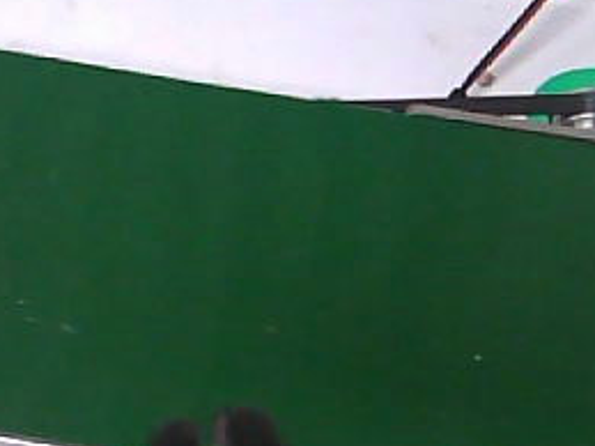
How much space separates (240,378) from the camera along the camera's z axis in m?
0.337

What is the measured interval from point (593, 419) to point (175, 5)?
278 mm

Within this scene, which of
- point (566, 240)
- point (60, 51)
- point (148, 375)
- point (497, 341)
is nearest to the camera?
point (148, 375)

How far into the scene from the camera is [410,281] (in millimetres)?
365

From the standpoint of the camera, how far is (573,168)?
0.401 metres

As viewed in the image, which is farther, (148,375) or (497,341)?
(497,341)

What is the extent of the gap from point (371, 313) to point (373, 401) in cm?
3.0

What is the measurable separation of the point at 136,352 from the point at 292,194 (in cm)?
8.0

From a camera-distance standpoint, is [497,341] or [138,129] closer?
[497,341]

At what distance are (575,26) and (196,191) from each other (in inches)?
9.88

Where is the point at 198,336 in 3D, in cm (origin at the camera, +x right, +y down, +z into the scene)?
(-3.0, 3.5, 34.3)

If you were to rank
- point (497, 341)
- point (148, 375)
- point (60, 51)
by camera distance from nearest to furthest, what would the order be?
1. point (148, 375)
2. point (497, 341)
3. point (60, 51)

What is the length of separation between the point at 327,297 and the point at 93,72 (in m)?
0.120

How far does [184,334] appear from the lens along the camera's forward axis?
343 millimetres

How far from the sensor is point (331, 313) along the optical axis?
1.163 feet

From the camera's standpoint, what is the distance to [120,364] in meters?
0.333

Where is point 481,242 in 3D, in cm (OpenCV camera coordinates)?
(6.0, 0.6, 37.8)

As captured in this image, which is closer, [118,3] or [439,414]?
[439,414]

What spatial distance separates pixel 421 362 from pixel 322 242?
0.051 metres

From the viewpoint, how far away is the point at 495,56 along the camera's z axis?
0.510 meters

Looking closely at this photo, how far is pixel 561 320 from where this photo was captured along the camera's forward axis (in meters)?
0.363

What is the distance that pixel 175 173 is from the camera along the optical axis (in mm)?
378

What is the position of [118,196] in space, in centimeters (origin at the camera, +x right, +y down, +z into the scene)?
(-5.9, -0.9, 36.9)
